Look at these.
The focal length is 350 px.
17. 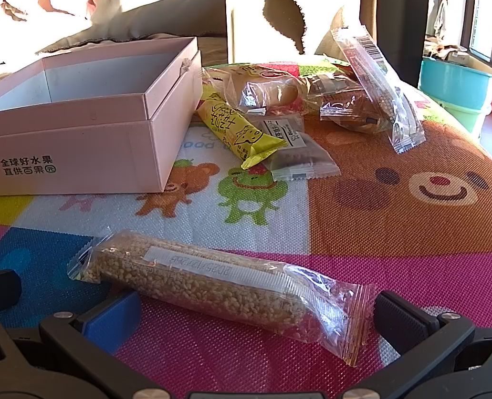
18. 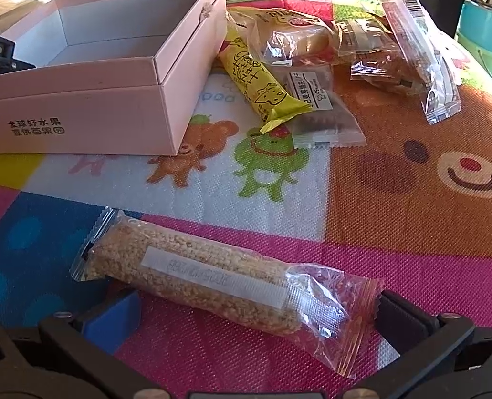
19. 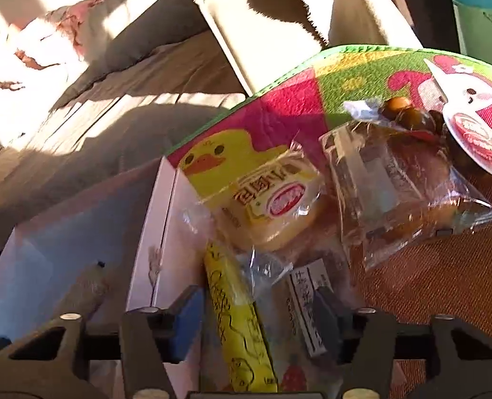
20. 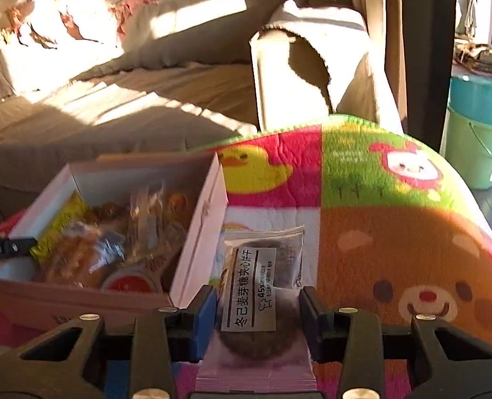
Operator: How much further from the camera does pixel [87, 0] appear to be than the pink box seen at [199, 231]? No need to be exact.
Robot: 969 millimetres.
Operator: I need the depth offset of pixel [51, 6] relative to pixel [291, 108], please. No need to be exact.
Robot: 635 millimetres.
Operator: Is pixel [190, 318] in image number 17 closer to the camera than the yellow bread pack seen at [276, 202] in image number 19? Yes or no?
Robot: Yes.
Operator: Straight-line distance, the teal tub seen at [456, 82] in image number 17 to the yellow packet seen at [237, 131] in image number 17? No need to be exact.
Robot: 1215 millimetres.
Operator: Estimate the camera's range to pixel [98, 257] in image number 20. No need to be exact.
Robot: 298 millimetres.
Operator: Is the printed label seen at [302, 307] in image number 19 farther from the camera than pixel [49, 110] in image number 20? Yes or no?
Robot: No.
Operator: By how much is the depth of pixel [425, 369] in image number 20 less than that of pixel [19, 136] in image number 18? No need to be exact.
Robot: 152 millimetres.
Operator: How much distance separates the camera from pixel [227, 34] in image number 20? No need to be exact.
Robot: 1237 millimetres.
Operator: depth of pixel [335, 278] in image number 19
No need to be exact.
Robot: 195 millimetres.
